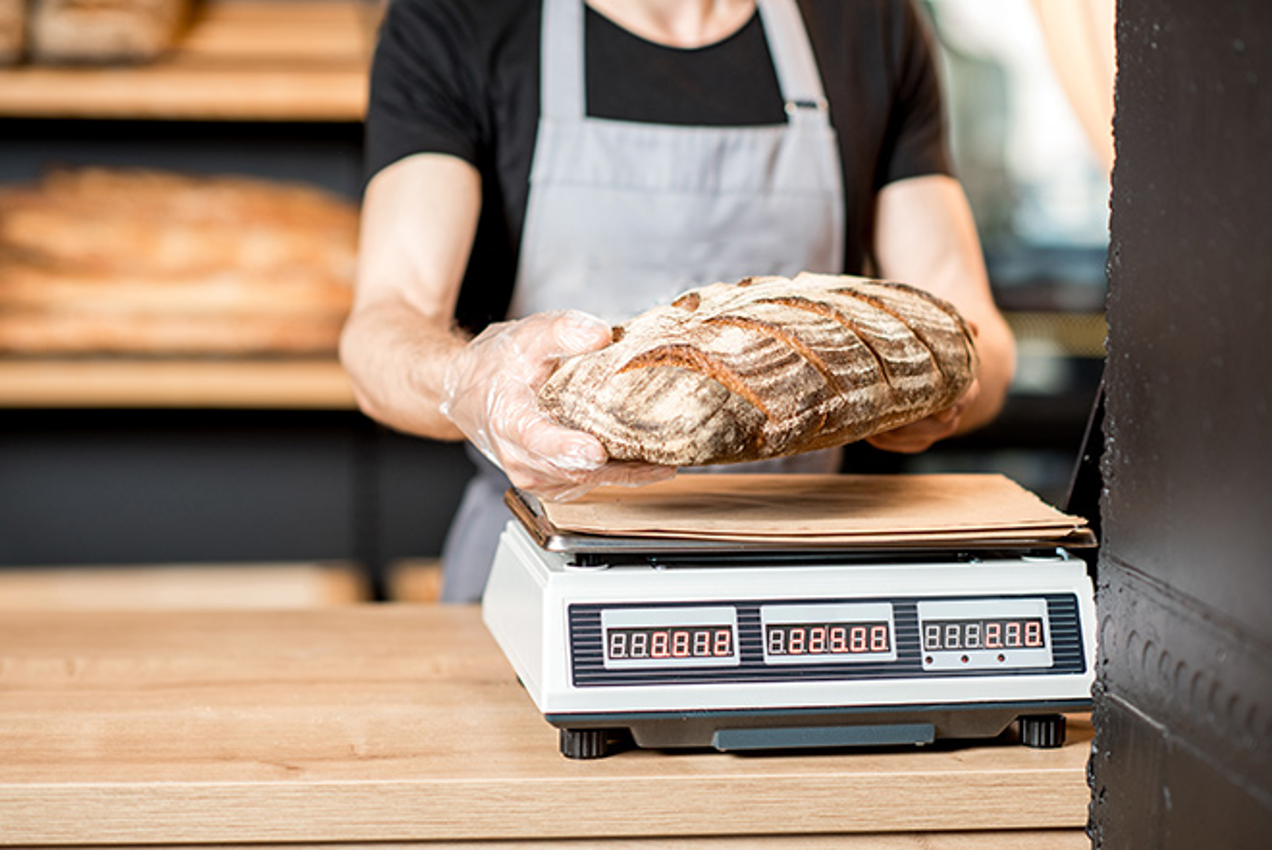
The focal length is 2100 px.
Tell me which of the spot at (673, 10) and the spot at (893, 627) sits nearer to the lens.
the spot at (893, 627)

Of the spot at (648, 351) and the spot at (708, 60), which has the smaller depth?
the spot at (648, 351)

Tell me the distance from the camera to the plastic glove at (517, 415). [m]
1.14 meters

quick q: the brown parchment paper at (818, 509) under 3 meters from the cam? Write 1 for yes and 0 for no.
1

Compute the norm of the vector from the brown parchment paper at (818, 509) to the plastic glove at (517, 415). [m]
0.19 meters

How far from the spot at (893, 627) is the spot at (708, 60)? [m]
0.72 meters

